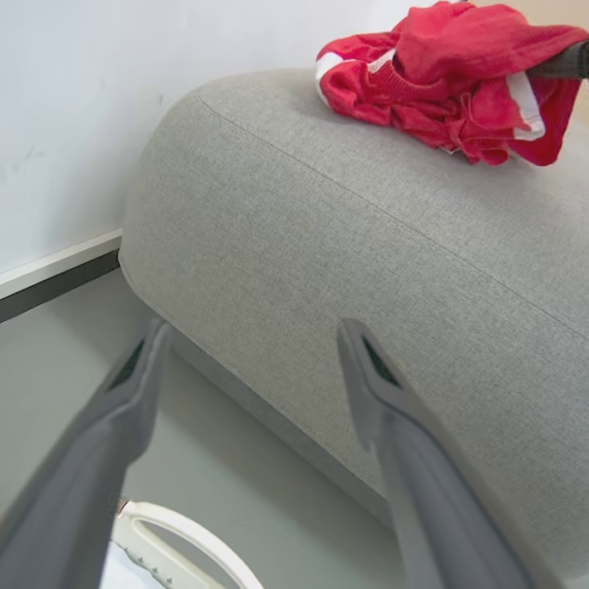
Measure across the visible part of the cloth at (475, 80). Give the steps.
True size ≈ 20.3 cm
Edge pixels: (340, 39), (571, 109)
Size in the image = √((571 - 340)² + (109 - 39)²) = 241 px
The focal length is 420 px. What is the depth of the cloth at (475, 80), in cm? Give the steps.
Depth = focal length · true size / size in the image = 420 · 20.3 / 241 = 35.4 cm
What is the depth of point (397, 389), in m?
0.081
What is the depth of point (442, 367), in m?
0.311
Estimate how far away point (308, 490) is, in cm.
48.6
